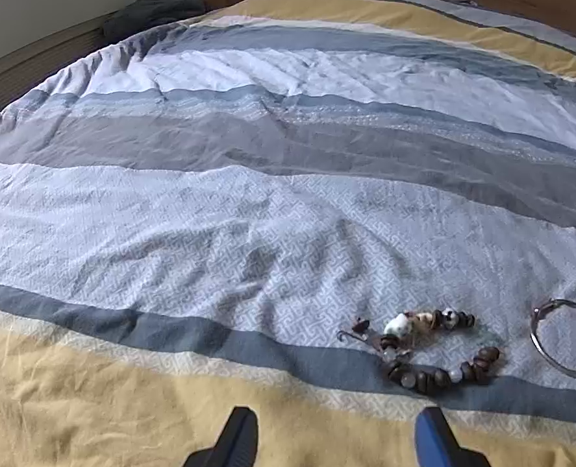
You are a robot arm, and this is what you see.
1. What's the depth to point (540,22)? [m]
about 1.275 meters
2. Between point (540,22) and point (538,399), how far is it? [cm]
about 174.7 centimeters
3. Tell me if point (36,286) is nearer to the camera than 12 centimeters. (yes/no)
no
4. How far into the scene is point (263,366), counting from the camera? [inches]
about 8.1 inches
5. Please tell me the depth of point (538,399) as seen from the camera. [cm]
about 17.9 centimeters
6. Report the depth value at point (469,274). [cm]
about 26.0 centimeters
